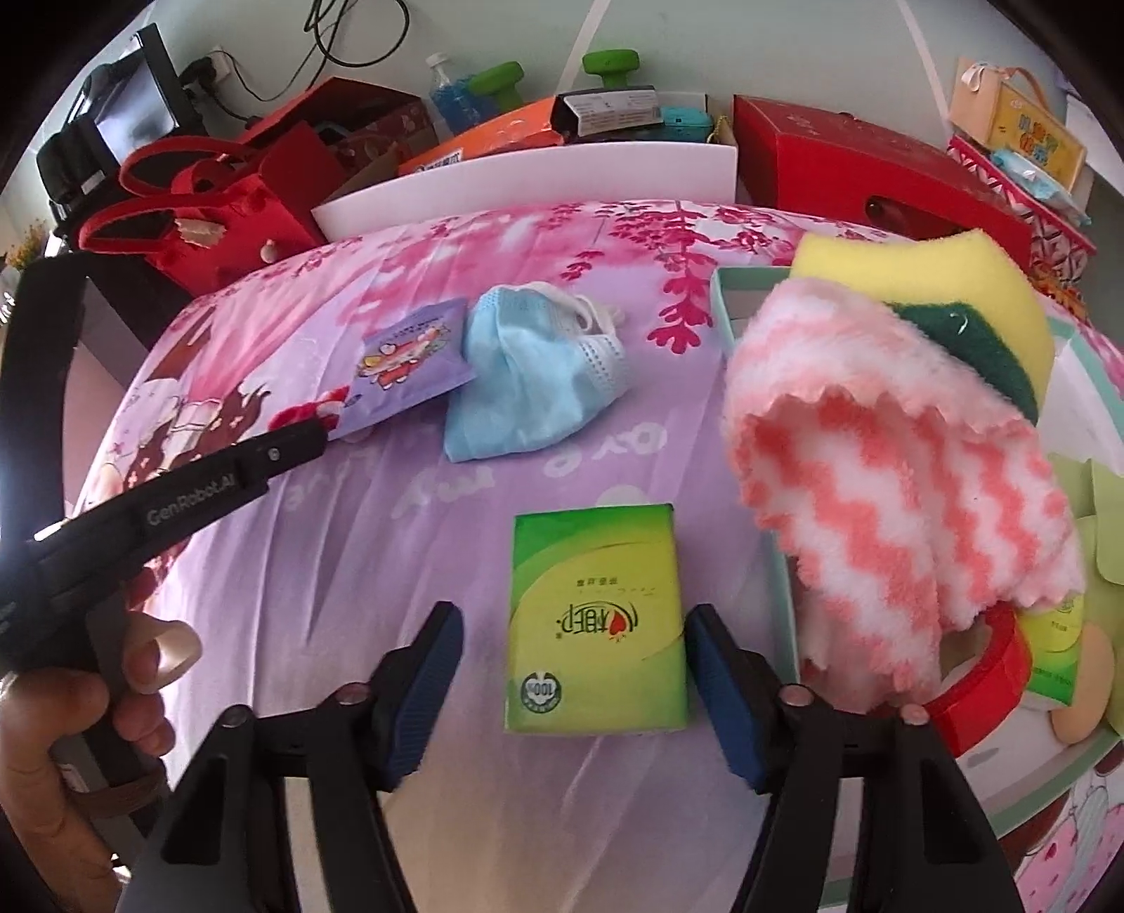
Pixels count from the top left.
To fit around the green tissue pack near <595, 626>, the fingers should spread 4.4 cm.
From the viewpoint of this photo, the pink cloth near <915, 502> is 7.0 cm away.
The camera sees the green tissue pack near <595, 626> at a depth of 10.4 cm.
